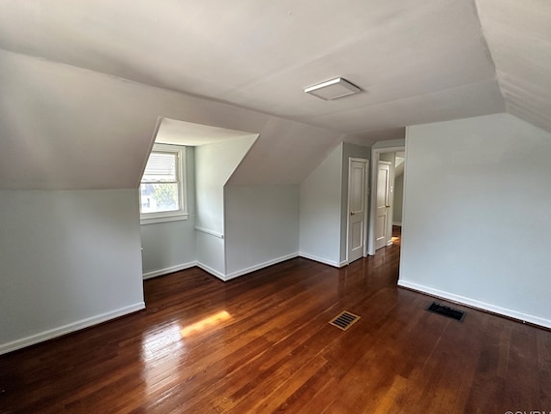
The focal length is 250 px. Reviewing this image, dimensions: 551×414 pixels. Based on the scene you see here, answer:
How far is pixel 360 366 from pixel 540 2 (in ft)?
8.04

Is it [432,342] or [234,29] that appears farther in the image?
[432,342]

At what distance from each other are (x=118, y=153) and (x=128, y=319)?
1.86 meters

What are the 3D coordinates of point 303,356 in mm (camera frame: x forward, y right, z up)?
(2325, 235, -1333)

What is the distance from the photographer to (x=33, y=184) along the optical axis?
2214 mm

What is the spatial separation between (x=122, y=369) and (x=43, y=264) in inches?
51.2

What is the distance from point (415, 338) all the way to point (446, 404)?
772mm

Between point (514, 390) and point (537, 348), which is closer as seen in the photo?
point (514, 390)

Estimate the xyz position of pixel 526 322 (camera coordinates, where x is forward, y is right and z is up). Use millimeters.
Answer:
(2943, 2703, -1244)

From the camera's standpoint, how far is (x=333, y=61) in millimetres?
1590

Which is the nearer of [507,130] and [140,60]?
[140,60]

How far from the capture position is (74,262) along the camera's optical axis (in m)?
2.55

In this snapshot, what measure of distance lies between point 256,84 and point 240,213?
2.34 m

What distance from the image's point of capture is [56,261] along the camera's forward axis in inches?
95.9

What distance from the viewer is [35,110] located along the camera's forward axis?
1.71 meters

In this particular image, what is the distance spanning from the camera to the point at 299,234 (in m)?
5.10

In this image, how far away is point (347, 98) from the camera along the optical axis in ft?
7.51

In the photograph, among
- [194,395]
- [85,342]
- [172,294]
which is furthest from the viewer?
[172,294]

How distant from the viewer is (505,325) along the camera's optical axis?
290 cm

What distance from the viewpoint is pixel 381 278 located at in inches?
162

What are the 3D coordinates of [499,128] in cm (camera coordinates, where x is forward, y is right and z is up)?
(296, 250, 89)

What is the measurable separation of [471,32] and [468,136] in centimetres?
229

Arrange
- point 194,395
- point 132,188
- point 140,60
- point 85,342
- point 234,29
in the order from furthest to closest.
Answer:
1. point 132,188
2. point 85,342
3. point 194,395
4. point 140,60
5. point 234,29
